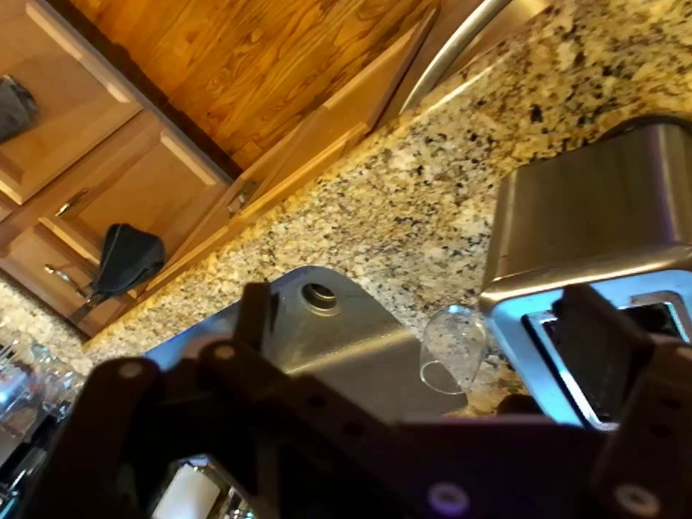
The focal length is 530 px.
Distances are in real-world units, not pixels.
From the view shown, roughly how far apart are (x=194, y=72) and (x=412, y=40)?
86.5 centimetres

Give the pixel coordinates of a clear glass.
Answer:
(451, 346)

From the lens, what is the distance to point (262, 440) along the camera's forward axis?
3.78 inches

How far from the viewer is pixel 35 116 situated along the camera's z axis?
1.490m

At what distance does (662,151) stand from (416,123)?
23.4cm

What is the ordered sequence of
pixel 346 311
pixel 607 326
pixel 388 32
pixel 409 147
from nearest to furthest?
pixel 607 326
pixel 409 147
pixel 346 311
pixel 388 32

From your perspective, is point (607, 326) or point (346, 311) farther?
point (346, 311)

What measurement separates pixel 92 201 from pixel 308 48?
0.770m

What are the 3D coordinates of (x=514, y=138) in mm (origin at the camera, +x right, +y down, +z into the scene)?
(175, -127, 564)

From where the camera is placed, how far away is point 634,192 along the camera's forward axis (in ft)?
1.474

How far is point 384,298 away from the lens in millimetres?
797

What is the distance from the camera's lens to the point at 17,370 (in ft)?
4.786

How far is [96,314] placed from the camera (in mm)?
1387

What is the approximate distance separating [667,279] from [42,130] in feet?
5.257

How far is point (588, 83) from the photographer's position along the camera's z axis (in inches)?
19.92

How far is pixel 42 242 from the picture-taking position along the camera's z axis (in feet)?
4.483

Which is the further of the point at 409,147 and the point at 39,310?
the point at 39,310

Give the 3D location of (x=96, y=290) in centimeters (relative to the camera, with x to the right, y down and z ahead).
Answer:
(-67.4, 8.5, 139.7)
